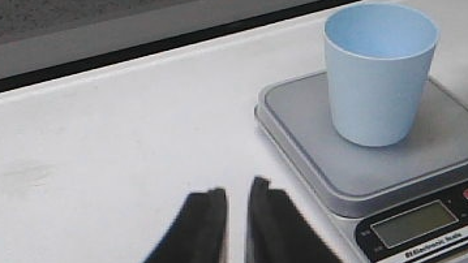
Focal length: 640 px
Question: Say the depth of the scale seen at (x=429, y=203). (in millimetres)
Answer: 428 millimetres

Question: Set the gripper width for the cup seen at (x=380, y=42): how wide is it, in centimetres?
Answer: 6.4 centimetres

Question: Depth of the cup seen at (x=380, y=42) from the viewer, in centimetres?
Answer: 45.8 centimetres

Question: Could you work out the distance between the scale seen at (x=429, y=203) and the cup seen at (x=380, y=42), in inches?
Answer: 4.6 inches

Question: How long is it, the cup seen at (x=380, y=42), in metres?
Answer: 0.100 metres

